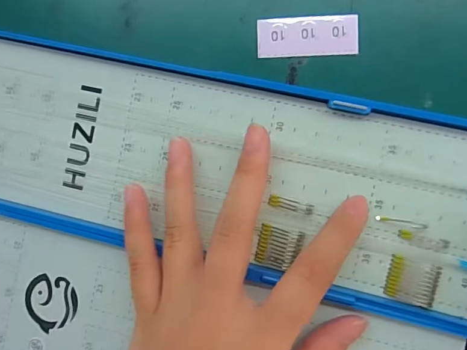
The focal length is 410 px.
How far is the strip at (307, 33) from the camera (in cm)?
19.4
